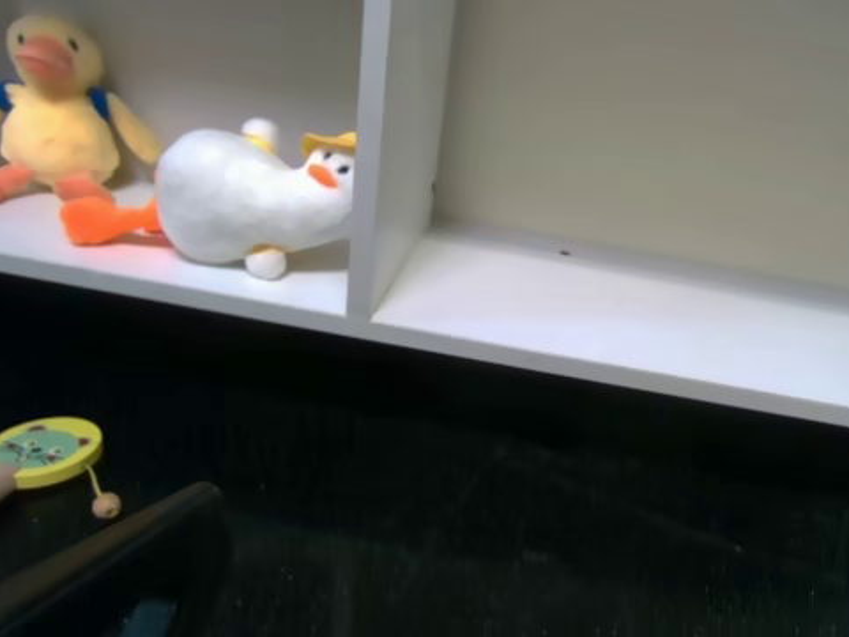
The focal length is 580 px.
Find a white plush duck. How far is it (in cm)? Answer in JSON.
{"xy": [237, 209], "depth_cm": 31.3}
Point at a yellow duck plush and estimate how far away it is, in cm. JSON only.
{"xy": [61, 114], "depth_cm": 37.7}
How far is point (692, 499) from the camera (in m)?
0.358
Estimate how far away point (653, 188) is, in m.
0.473
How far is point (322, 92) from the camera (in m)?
0.424
